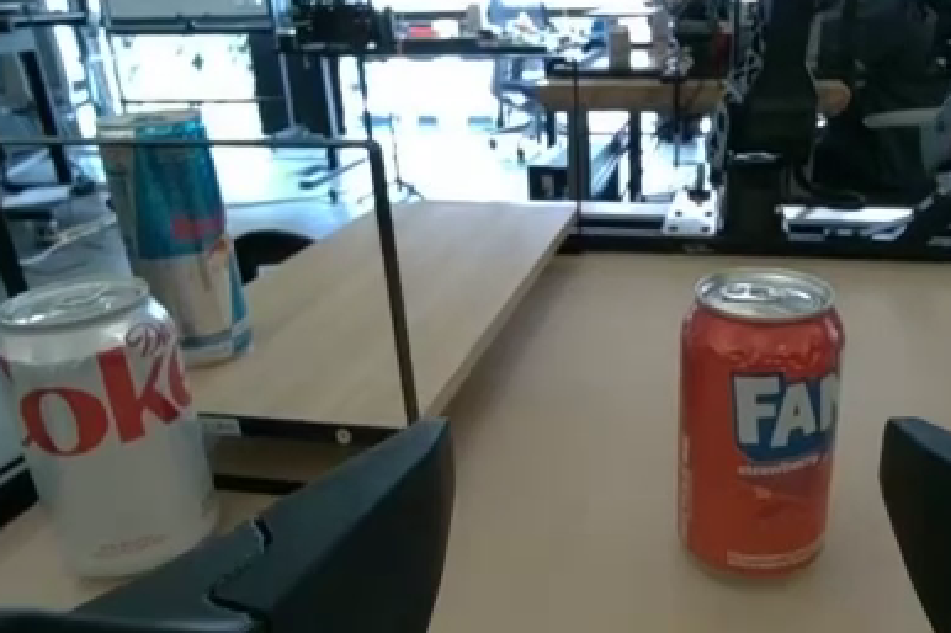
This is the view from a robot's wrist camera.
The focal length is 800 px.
Q: If this photo were flipped left to right, would the silver Coke can at (87, 355) appear to the left or right of the red can at (762, 328)?
A: right
Q: After rotating the photo 90 degrees counterclockwise, is the silver Coke can at (87, 355) lower or higher than the red can at (762, 328)?
A: lower
Q: If the photo were rotated 180 degrees, which side would the blue can at (163, 185) end up on, right or left?
A: right
Q: Turning the picture 90 degrees clockwise into portrait, which half would hold the blue can at (163, 185), the bottom or top?
A: top
